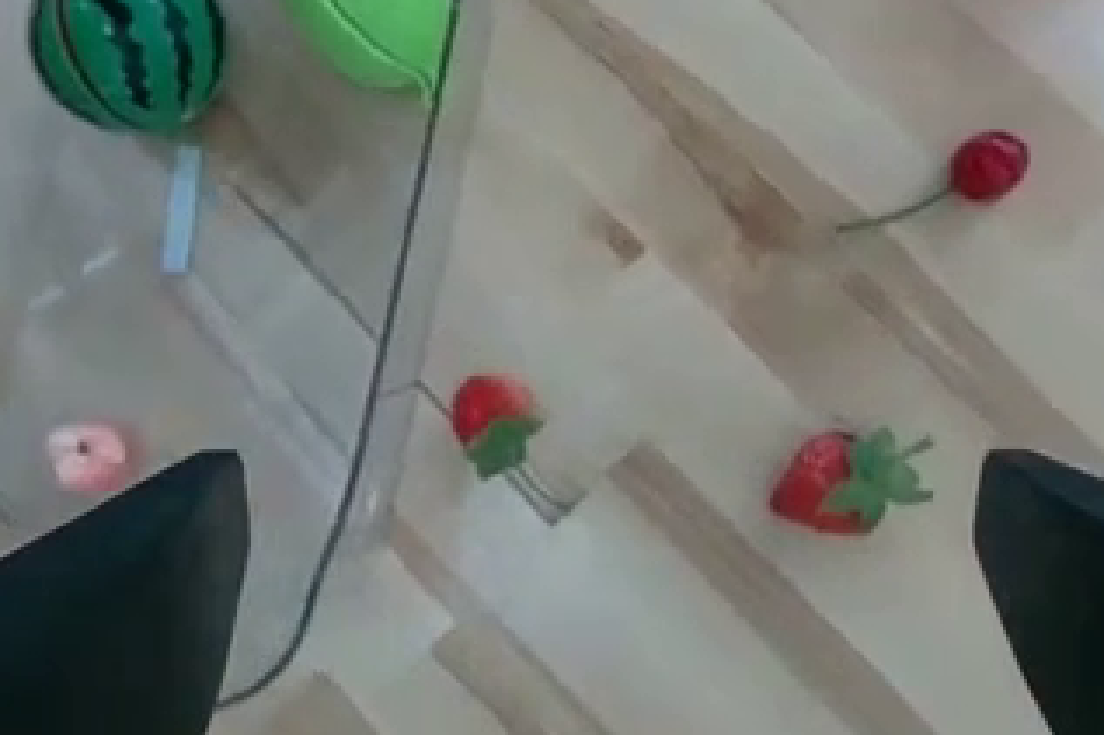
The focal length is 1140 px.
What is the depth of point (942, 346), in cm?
36.7
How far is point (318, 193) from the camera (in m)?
0.395
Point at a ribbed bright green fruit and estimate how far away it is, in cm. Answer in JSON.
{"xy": [130, 19], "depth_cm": 34.9}
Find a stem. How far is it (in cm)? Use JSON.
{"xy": [865, 224], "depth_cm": 37.3}
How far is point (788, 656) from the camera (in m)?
0.360
